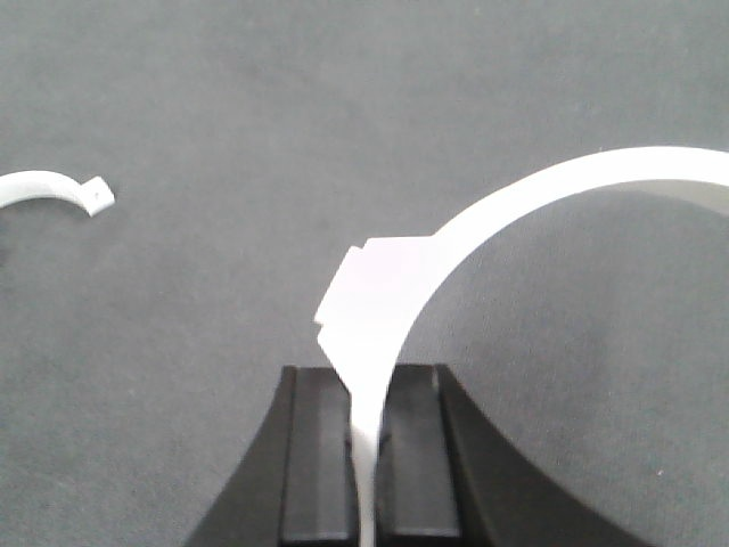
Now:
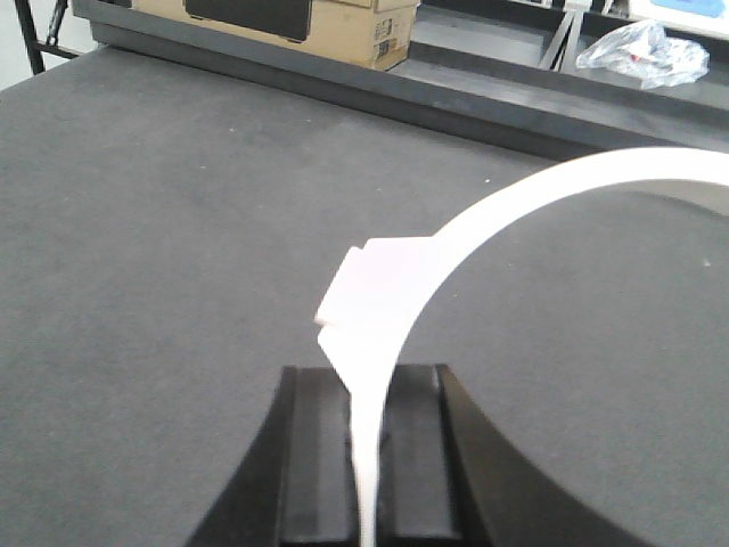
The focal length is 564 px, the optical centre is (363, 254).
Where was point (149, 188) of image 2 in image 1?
[193, 66]
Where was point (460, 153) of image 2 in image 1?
out of view
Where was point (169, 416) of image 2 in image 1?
[253, 359]
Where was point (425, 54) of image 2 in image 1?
out of view
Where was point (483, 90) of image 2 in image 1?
out of view
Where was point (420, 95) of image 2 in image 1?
out of view
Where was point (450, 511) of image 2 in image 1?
on the gripper
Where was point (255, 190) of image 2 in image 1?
[317, 44]
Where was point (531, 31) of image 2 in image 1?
out of view
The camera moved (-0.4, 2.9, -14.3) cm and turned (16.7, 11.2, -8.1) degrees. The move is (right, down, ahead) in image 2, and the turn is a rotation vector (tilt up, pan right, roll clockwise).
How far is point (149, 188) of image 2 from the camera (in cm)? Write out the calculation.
Same point in image 1: (193, 66)
Lens distortion: small
With the camera's turn undone = (193, 66) rotated by (-16.7, -11.2, 8.1) degrees = (96, 200)
Shift in x = 96 − 149 = -53 px
Pixels from centre = 96 − 363 = -267 px
Depth = (focal length × move right − pixels from centre × move ahead) / shift = (564 × (-0.4) − (-267) × (-14.3)) / (-53) = (-225.6 − 3818.1) / (-53) = -4043.7 / (-53) = 76.3 cm
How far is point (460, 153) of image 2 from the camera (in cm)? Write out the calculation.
Same point in image 1: out of view, so can't triangulate
Depth ≈ 93.6 cm
